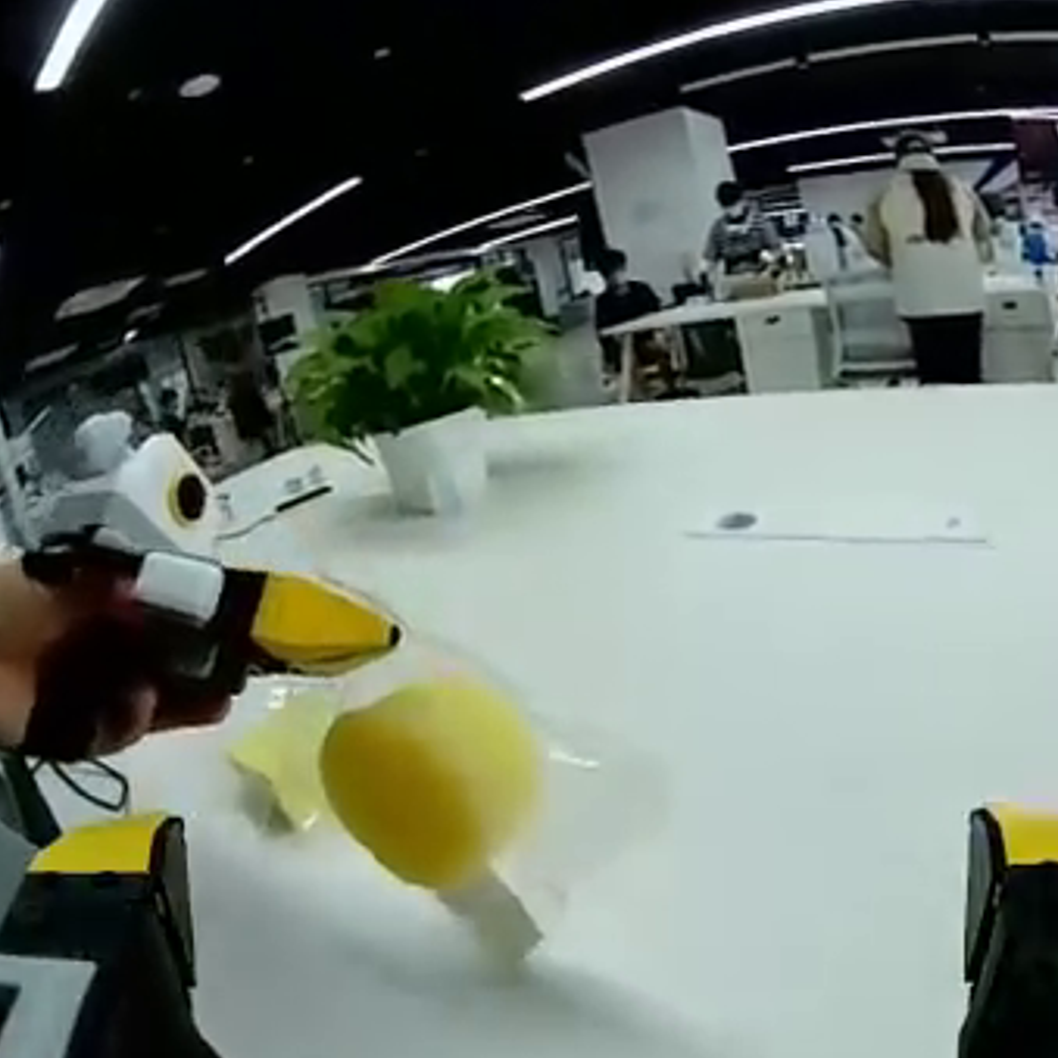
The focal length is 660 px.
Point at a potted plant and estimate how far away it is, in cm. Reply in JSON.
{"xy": [404, 376], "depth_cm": 76.3}
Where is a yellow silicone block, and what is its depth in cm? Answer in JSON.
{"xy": [432, 772], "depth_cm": 19.4}
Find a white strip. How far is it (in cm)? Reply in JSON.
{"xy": [244, 251], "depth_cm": 507.8}
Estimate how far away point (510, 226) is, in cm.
535.1
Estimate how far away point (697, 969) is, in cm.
22.3
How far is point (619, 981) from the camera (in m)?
0.225
